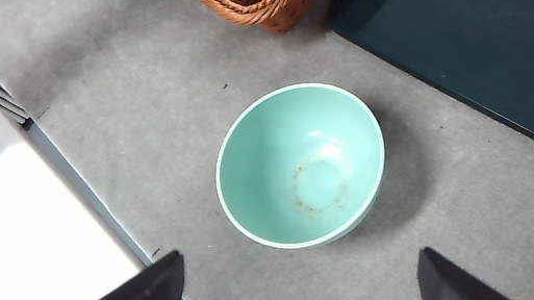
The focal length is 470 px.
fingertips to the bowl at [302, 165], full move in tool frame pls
Right 0.2 cm, down 7.4 cm, forward 24.2 cm

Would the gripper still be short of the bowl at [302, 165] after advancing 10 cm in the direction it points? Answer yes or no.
Yes

